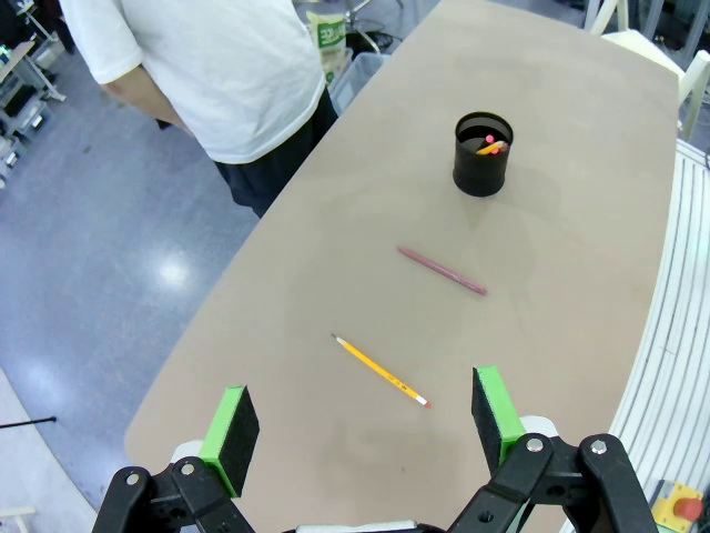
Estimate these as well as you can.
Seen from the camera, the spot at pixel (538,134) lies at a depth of 0.615 m.
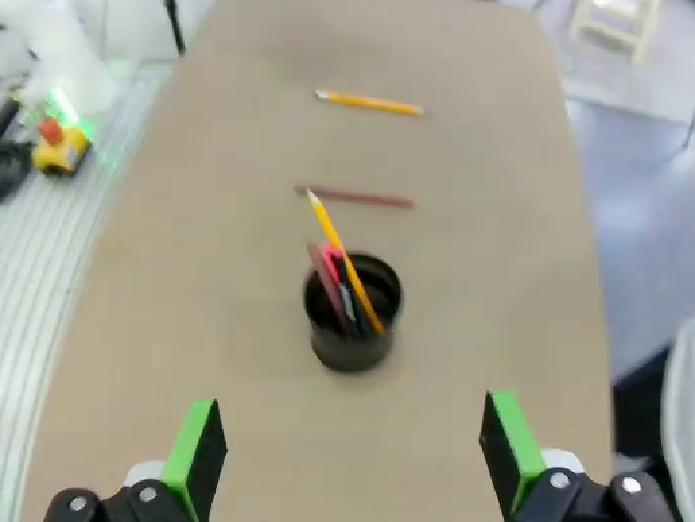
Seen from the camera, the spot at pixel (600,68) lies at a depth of 2.182 m.
